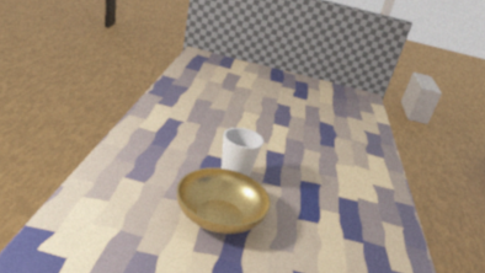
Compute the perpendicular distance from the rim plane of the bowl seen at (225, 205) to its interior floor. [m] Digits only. 0.037
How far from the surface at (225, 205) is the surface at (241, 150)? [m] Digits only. 0.091
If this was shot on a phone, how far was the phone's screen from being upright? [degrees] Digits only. 28
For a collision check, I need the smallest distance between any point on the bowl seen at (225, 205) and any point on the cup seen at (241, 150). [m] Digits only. 0.015
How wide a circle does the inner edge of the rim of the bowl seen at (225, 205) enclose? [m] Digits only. 0.133
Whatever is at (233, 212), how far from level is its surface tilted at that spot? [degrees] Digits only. 1
